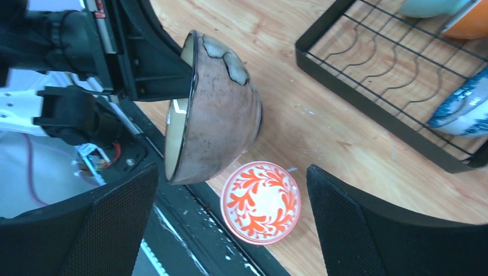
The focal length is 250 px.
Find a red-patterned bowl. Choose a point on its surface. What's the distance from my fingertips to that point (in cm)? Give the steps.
Where the fingertips would meet: pixel (231, 169), depth ~ 14.9 cm
Red-patterned bowl: pixel (259, 196), depth ~ 38.8 cm
Ahead = object depth - fingertip depth = 38.8 - 14.9 = 23.9 cm
Right of the fingertips ~ 3.4 cm
Down from the fingertips ~ 7.5 cm
Total distance = sqrt(ahead**2 + right**2 + down**2) = sqrt(23.9**2 + 3.4**2 + 7.5**2) = 25.3 cm
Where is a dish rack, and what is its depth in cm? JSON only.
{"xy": [377, 54], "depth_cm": 41.2}
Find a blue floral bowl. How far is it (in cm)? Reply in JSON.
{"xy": [460, 117], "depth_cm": 27.5}
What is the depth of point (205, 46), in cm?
17.0
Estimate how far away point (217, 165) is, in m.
0.185
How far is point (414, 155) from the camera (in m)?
0.361
